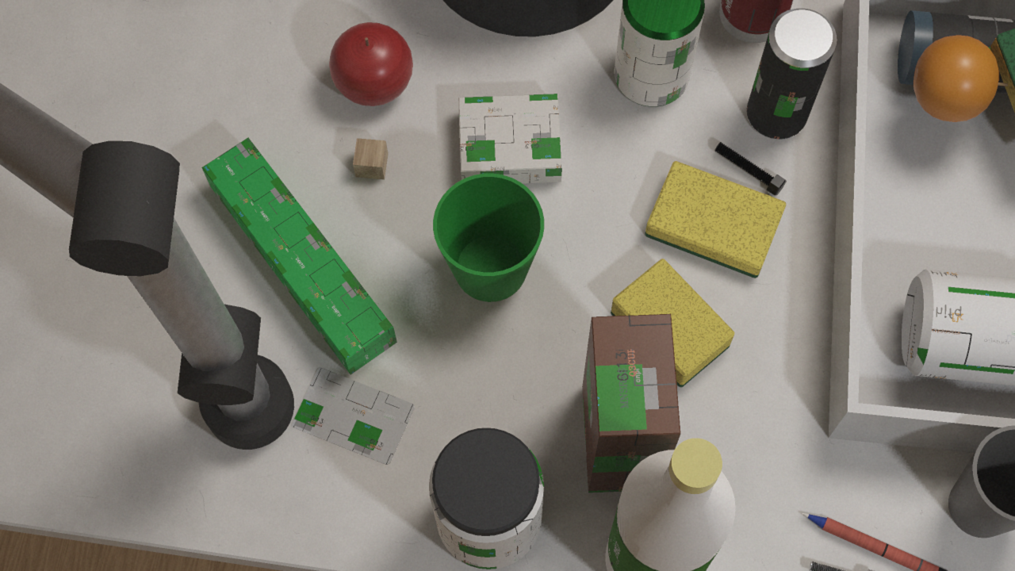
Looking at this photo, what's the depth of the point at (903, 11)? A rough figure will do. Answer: approximately 1.3 m
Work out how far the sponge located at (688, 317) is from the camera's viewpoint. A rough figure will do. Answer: approximately 1.2 m
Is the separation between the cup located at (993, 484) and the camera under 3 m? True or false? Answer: true
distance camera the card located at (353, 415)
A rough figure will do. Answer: approximately 1.2 m
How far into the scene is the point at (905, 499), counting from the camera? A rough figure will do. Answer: approximately 1.2 m
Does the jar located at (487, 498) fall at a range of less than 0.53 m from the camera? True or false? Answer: false
